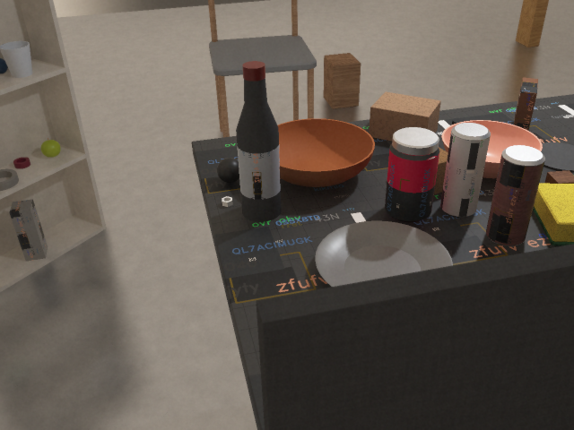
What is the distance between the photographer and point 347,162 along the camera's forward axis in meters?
1.00

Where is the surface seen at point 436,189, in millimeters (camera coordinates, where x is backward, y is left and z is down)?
(-923, -236, -40)

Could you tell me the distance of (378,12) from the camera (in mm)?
4827

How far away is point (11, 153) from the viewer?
202.0 centimetres

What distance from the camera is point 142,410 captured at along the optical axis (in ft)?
5.09

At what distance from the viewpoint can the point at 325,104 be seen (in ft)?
10.63

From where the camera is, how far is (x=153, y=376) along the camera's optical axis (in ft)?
5.40

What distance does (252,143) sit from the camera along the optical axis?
0.80 meters

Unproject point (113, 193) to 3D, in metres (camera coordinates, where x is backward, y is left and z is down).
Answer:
(-2.485, 0.739, -0.090)

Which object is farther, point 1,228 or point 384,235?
point 1,228

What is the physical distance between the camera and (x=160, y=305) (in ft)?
6.21

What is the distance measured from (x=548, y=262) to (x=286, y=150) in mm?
689

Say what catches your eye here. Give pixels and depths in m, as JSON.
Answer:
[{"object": "box", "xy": [402, 115], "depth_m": 1.050}, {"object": "jar", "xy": [412, 174], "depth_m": 0.813}]

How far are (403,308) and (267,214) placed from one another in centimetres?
52.5

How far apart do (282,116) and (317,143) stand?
2117 millimetres

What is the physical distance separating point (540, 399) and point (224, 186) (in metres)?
0.62

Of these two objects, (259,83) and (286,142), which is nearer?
(259,83)

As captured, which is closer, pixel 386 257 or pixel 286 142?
pixel 386 257
